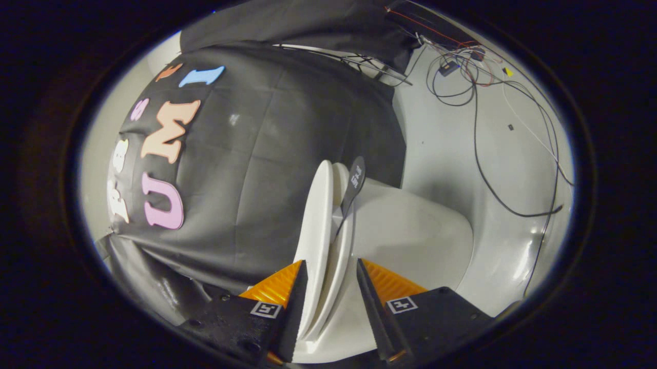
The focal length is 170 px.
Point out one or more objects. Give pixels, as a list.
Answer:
- white plastic toilet lid (313, 215)

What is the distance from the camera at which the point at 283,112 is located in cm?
51.2

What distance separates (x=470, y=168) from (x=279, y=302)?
419mm

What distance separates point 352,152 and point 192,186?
2.171 feet

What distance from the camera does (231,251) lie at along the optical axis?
0.54 m

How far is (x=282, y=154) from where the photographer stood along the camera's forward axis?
531mm

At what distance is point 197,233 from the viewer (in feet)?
1.67

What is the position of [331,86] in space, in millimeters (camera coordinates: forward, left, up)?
(534, 6, 460)

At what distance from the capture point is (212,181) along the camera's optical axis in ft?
1.65

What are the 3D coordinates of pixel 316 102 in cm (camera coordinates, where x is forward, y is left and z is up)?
(52.7, 6.0, 36.0)

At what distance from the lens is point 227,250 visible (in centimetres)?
53.6

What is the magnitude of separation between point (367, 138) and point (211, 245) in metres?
0.82

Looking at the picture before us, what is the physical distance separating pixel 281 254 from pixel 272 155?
42.7 cm

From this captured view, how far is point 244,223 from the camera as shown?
53.8 cm

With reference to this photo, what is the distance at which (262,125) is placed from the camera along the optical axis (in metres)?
0.51
